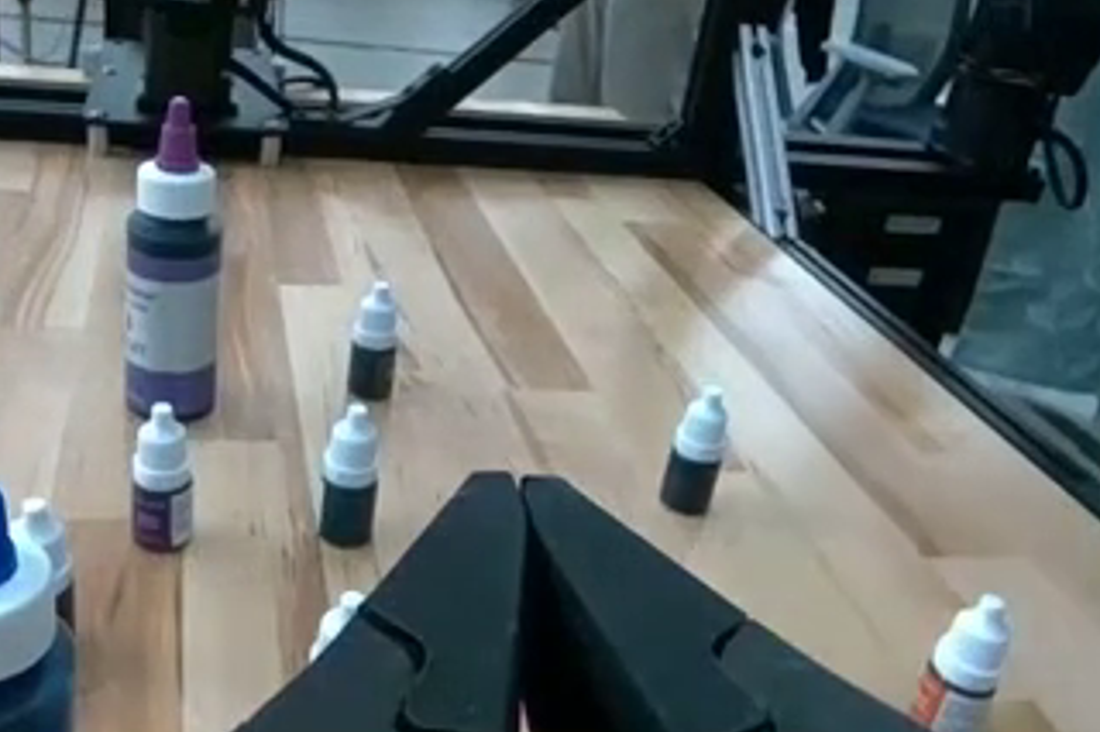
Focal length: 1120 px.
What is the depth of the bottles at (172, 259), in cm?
39.7
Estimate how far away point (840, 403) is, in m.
0.510
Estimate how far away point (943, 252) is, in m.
0.857
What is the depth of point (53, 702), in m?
0.203
